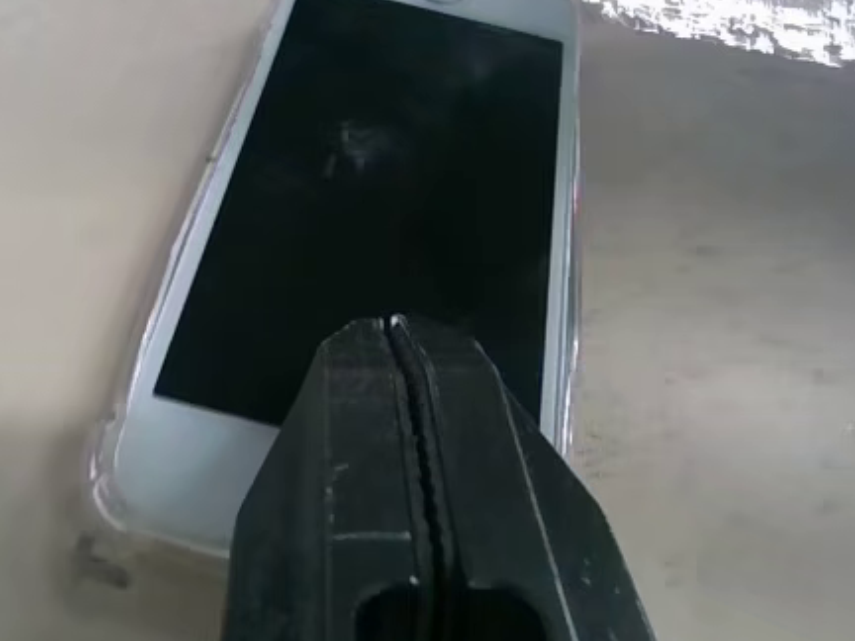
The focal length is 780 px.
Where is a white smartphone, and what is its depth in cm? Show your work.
Location: (392, 175)
Edges: (195, 208), (575, 343)
Span in pixels = √((575 - 195)² + (343 - 208)²) = 403 px
Real span ≈ 6.0 cm
Depth = focal length · real span / span in pixels = 780 · 6.0 / 403 = 11.6 cm
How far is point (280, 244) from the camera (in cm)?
11.6
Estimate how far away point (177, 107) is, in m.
0.137
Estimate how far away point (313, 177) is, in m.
0.124
